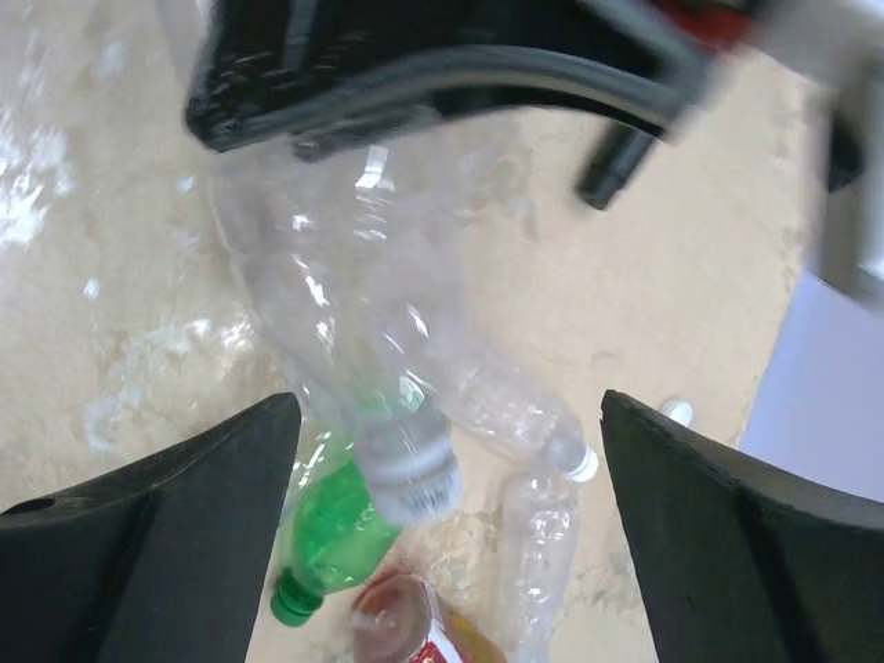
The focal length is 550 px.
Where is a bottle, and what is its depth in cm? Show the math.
Position in the image: (542, 511)
Endpoints: (500, 564), (570, 568)
Span in the image = sqrt((570 - 500)^2 + (568 - 564)^2) = 70 px
Real span: about 5.7 cm
Distance = focal length * real span / span in the image = 550 * 5.7 / 70 = 44.8 cm
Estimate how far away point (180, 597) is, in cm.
8.7
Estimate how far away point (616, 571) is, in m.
0.57
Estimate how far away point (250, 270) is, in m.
0.30
